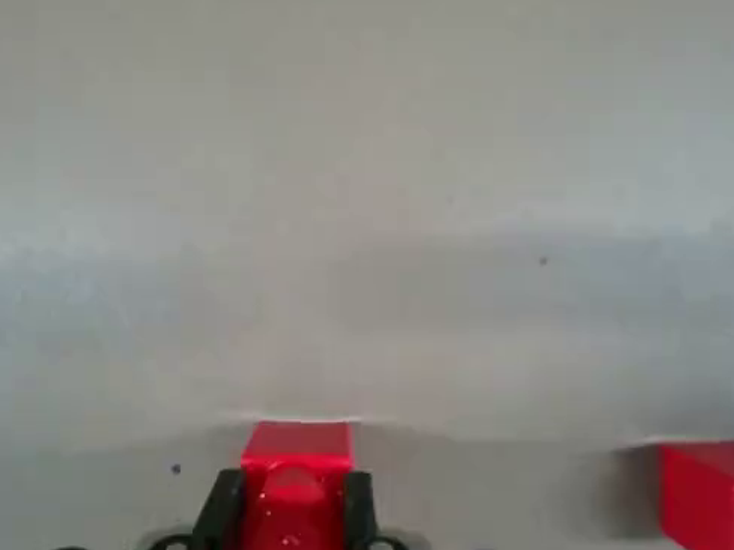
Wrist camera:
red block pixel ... (295,454)
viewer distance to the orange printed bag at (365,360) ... No orange printed bag in view.
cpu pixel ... Not found.
